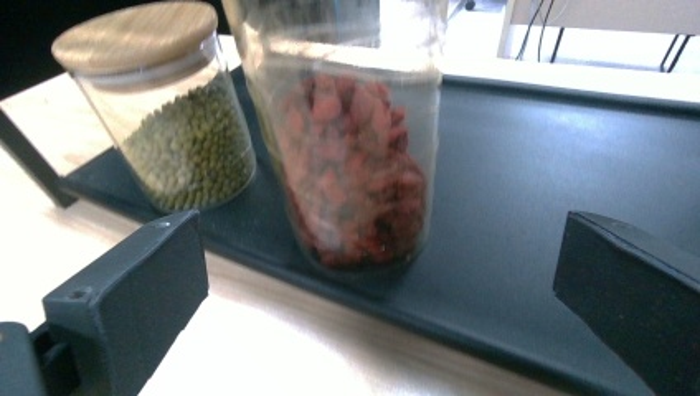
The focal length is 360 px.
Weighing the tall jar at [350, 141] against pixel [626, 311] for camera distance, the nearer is pixel [626, 311].
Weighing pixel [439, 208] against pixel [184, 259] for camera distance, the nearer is pixel [184, 259].
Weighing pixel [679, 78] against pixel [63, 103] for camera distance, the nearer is pixel [679, 78].
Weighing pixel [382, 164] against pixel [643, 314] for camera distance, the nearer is pixel [643, 314].
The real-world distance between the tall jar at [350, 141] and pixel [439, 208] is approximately 7.8 centimetres.
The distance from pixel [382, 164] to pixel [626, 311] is 8.0 centimetres.
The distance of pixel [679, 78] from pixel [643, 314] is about 30.5 centimetres.
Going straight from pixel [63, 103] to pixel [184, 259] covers 35.6 centimetres.
